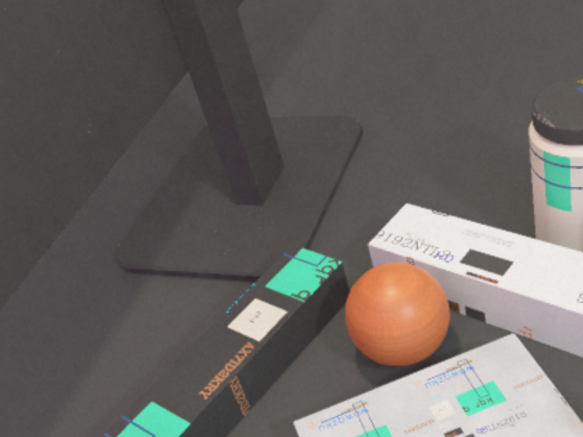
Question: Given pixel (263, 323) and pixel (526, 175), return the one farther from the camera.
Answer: Pixel (526, 175)

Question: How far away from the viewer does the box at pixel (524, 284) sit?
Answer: 515 millimetres

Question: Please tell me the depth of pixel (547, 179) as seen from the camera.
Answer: 534 millimetres

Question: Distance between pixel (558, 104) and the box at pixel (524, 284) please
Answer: 115 millimetres

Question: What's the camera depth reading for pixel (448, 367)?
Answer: 492 millimetres

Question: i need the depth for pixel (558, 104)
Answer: 522 millimetres

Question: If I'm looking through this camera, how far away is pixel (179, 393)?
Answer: 518 millimetres

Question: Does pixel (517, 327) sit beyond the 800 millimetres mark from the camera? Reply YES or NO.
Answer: NO

